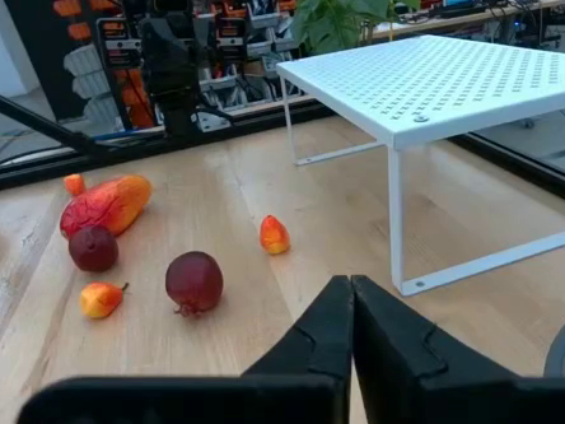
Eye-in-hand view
> Which is the more faraway one, point (x=522, y=101) or point (x=227, y=24)? Use a full sentence.
Of point (x=522, y=101) and point (x=227, y=24), the camera is farther from point (x=227, y=24).
> Is it point (x=61, y=325) or point (x=409, y=363) that's closer to the camera? Use a full sentence.
Of point (x=61, y=325) and point (x=409, y=363), the one in front from the camera's view is point (x=409, y=363).
> Distance of point (x=546, y=274) from the lens in inches? Use a full sentence.
The z-distance from the camera to point (x=546, y=274) is 11.9 inches.
